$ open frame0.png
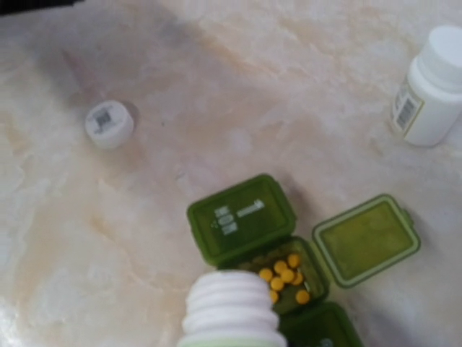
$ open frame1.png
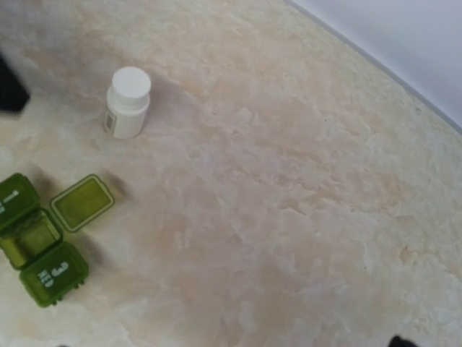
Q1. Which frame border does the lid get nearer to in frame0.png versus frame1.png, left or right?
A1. right

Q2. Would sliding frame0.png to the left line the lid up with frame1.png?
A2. yes

